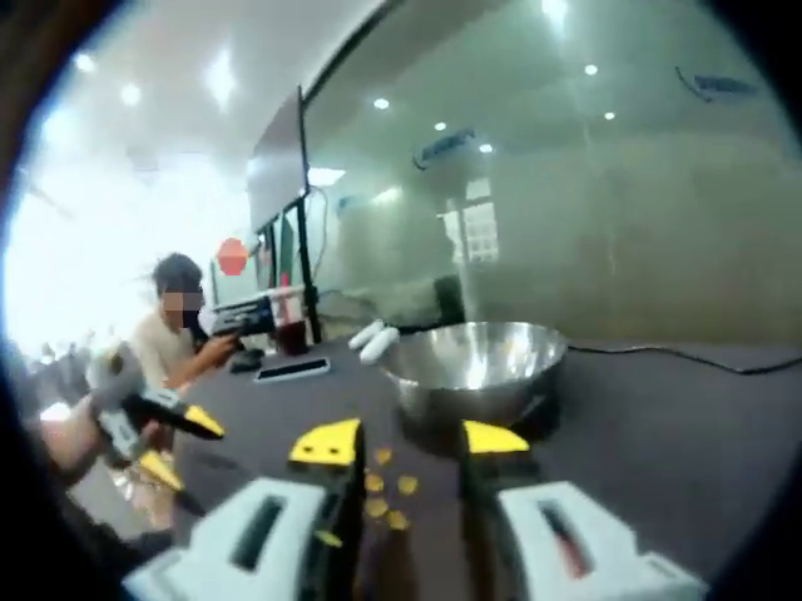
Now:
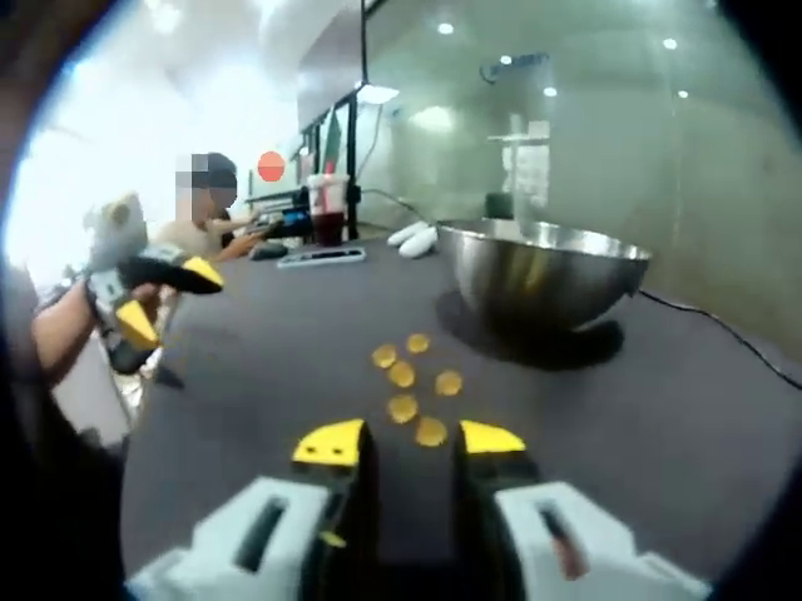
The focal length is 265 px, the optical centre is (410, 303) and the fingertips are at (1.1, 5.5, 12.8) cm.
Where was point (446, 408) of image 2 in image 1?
[408, 505]
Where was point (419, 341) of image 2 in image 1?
[384, 451]
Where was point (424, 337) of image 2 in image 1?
[386, 449]
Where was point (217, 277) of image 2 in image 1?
[217, 427]
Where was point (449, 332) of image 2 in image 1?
[409, 438]
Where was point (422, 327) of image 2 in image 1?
[386, 438]
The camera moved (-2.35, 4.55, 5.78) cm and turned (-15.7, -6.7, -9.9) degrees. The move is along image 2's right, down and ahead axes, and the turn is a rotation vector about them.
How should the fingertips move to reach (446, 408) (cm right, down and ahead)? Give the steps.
In image 1: (408, 505)
Lens distortion: too large to triangulate
Depth: about 14.3 cm
Right of the camera: about 2.1 cm
Down from the camera: about 6.0 cm
From the fingertips = (right, down, depth) - fingertips = (2.1, 6.0, 14.3) - (1.1, 5.5, 12.8) = (1.0, 0.5, 1.5) cm
Between the fingers? no
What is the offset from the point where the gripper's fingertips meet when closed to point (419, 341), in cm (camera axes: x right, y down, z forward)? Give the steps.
In image 1: (384, 451)
Lens distortion: too large to triangulate
Depth: about 20.2 cm
Right of the camera = (x - centre x) * depth / focal length = (419 - 410) * 20.2 / 265 = 0.7 cm
Down from the camera = (y - centre y) * depth / focal length = (341 - 303) * 20.2 / 265 = 2.9 cm
From the fingertips = (right, down, depth) - fingertips = (0.7, 2.9, 20.2) - (1.1, 5.5, 12.8) = (-0.4, -2.6, 7.4) cm
Between the fingers? no
